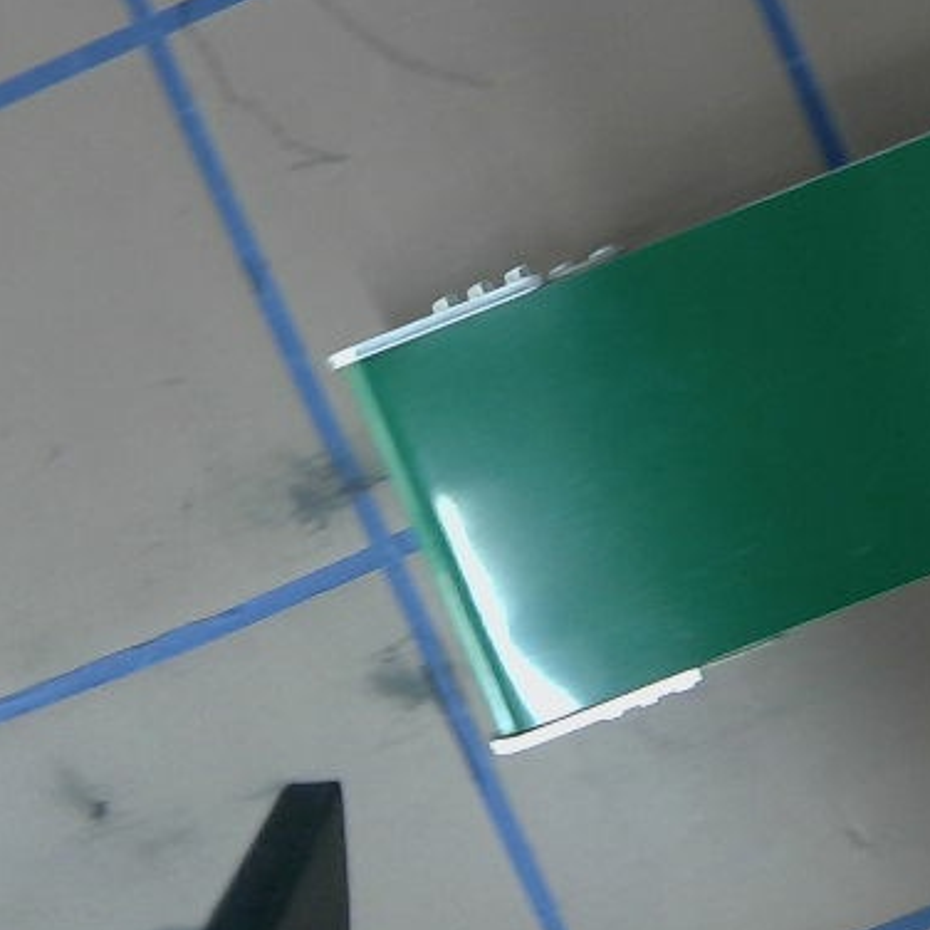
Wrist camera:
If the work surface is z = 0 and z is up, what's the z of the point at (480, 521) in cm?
6.9 cm
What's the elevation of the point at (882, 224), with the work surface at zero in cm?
6.9 cm
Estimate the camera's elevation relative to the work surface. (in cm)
48.4 cm
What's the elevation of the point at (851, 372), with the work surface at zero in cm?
6.9 cm
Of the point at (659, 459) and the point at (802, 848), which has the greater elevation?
The point at (659, 459)
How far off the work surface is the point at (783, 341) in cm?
6.9 cm
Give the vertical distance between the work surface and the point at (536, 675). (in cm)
6.9 cm
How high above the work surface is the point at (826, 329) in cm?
6.9 cm
